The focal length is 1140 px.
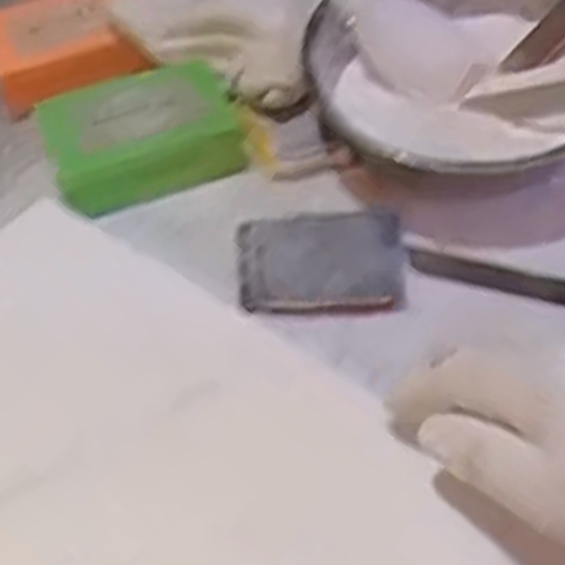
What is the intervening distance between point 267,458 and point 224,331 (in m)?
0.070

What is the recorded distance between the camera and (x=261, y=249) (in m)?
0.547

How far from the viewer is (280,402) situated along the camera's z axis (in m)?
0.477

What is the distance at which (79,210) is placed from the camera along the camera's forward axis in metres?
0.565

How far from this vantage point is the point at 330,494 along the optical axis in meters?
0.446

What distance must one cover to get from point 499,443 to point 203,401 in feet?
0.448

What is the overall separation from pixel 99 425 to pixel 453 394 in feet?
0.492

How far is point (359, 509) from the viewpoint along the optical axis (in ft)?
1.442

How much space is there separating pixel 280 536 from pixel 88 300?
0.144 m

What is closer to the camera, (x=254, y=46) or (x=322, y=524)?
(x=322, y=524)

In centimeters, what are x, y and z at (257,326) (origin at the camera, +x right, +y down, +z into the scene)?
(-1.1, 2.0, 51.2)

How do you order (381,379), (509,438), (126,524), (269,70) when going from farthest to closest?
(269,70) > (381,379) > (126,524) > (509,438)

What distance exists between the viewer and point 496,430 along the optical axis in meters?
0.403

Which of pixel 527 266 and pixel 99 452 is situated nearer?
pixel 99 452

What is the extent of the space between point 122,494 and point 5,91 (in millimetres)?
270

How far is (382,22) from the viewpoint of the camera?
594mm

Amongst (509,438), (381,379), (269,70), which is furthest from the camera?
(269,70)

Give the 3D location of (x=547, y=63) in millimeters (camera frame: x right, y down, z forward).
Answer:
(141, -116, 601)

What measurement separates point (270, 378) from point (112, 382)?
0.217 ft

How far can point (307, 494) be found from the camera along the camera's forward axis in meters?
0.448

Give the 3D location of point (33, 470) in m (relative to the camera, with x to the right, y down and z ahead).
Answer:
(-0.099, 0.075, 0.463)

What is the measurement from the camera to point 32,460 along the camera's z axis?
46.5 cm

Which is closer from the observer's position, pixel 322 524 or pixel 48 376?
pixel 322 524
